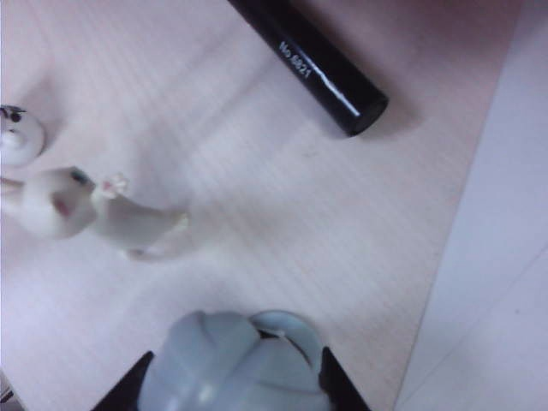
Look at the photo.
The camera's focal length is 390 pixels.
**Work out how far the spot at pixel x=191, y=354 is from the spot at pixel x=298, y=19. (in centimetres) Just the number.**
11.5

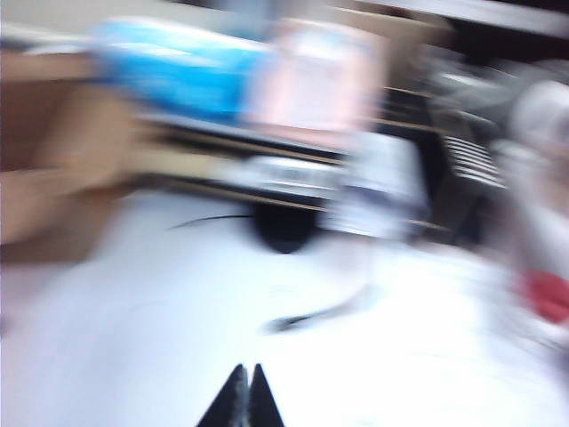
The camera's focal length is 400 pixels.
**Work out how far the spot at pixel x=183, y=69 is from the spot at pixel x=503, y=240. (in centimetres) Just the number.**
44.1

